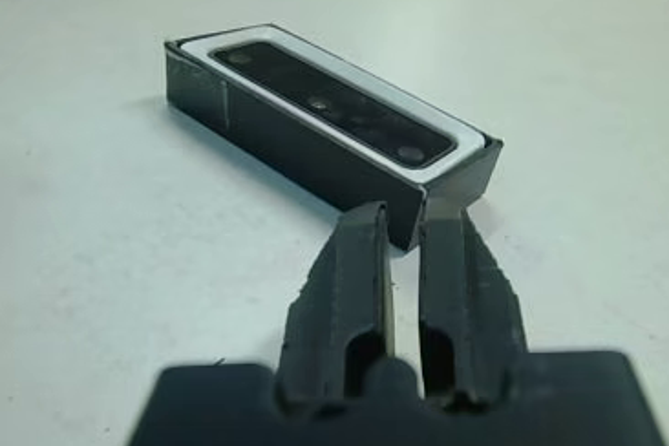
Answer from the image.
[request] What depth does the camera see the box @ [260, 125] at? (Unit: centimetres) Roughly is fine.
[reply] 17 cm.
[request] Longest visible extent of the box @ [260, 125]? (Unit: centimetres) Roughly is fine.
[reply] 11 cm.
